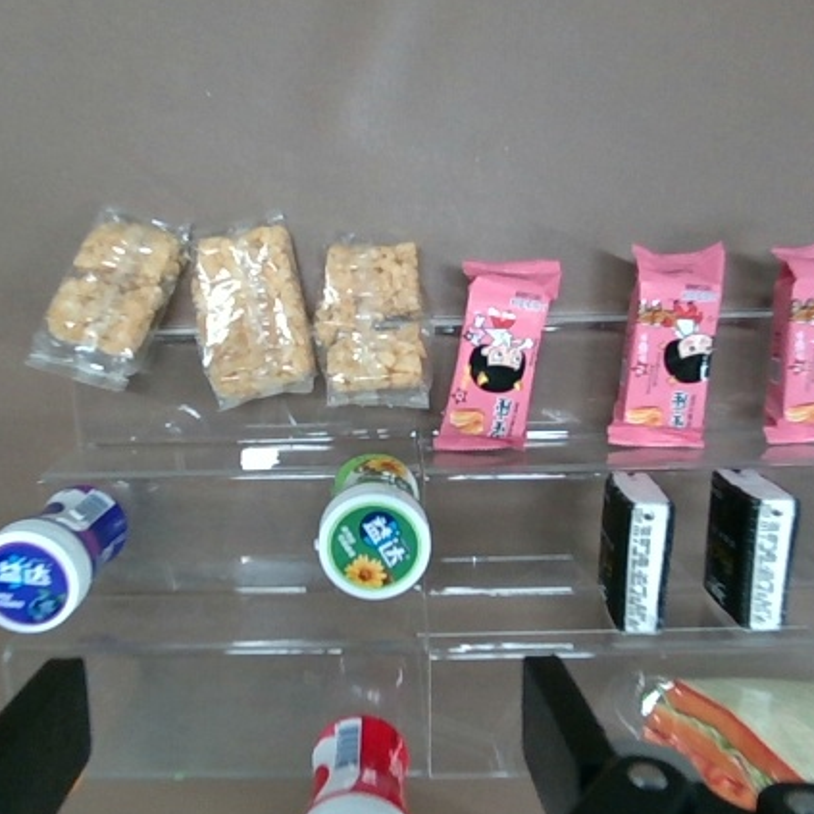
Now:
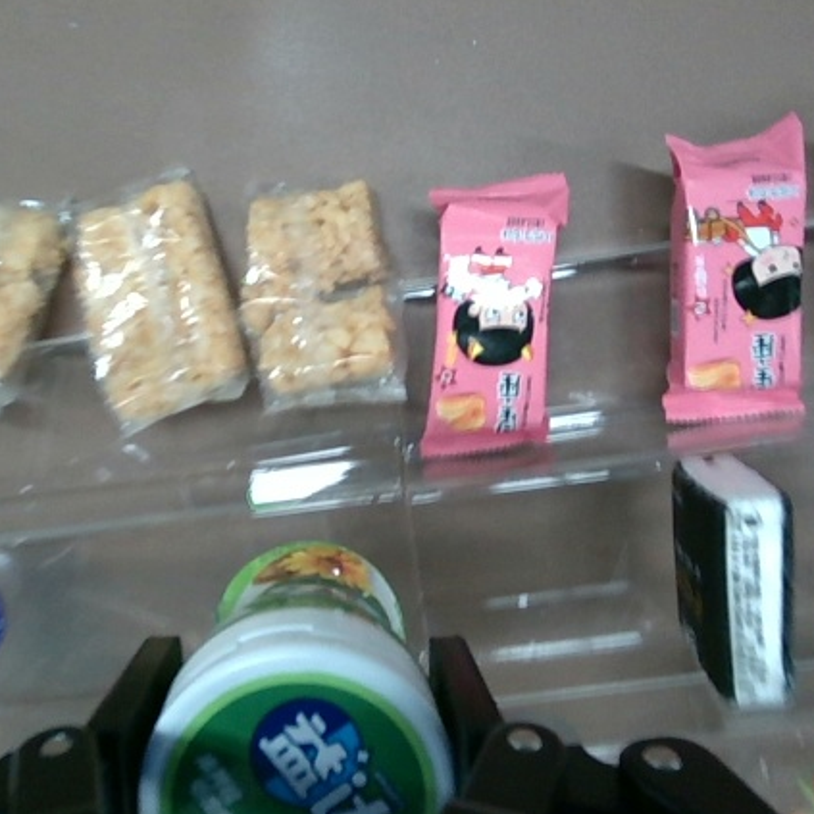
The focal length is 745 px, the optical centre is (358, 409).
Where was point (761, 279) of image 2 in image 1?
[683, 355]
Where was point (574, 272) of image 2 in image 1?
[558, 328]
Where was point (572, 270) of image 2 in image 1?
[557, 327]
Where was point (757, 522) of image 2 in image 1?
[651, 518]
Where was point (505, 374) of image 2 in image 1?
[500, 399]
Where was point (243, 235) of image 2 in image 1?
[321, 271]
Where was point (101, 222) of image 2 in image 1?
[216, 248]
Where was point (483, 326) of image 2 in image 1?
[490, 363]
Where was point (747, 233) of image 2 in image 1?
[678, 323]
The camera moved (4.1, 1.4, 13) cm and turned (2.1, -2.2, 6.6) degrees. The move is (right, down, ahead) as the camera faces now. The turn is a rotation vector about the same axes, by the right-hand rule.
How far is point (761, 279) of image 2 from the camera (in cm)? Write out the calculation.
Same point in image 1: (683, 355)
Lens distortion: small
Corrected for the turn = (683, 355) rotated by (-2.1, 2.2, -6.6) degrees = (710, 342)
Disparity in y = 342 - 279 = 63 px
Pixels from centre = 342 - 409 = -67 px
Depth = (focal length * move down - pixels from centre * move ahead) / disparity = (745 * 1.4 - (-67) * 13) / 63 = (1043 - (-871)) / 63 = 1914 / 63 = 30.4 cm
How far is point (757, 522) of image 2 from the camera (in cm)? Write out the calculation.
Same point in image 1: (651, 518)
Lens distortion: small
Corrected for the turn = (651, 518) rotated by (-2.1, 2.2, -6.6) degrees = (699, 511)
Disparity in x = 699 - 757 = -58 px
Pixels from centre = 699 - 358 = 341 px
Depth = (focal length * move right - pixels from centre * move ahead) / disparity = (745 * 4.1 - 341 * 13) / (-58) = (3054.5 - 4433) / (-58) = -1378.5 / (-58) = 23.8 cm
